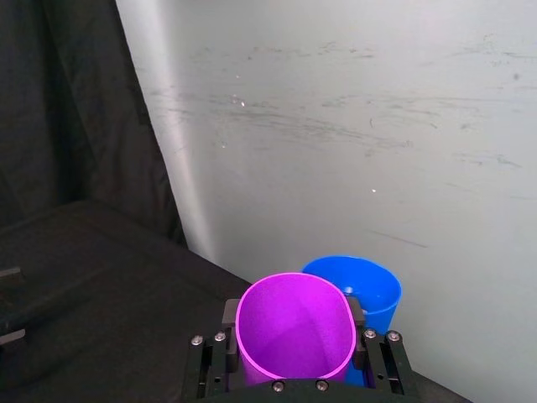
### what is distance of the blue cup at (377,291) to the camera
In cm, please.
27.0

